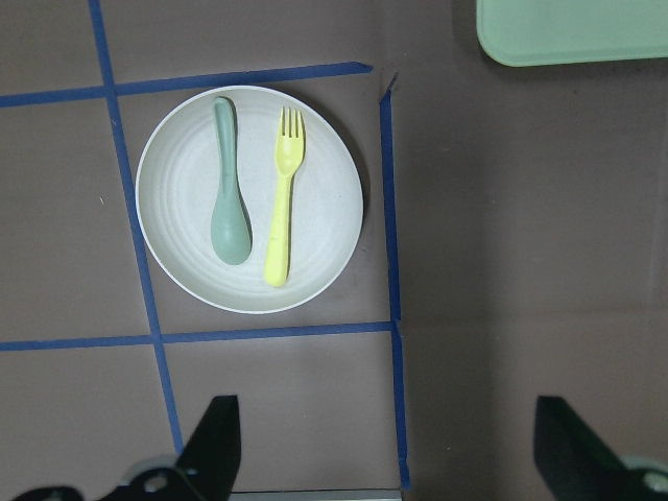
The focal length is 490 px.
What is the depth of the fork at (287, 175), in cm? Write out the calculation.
Real span ≈ 16.0 cm
Edges: (277, 286), (293, 110)
Apparent span = √((293 - 277)² + (286 - 110)²) = 177 px
Distance from the camera = focal length · real span / apparent span = 490 · 16.0 / 177 = 44.3 cm
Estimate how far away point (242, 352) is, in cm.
49.1
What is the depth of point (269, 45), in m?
0.410
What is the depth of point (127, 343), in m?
0.493
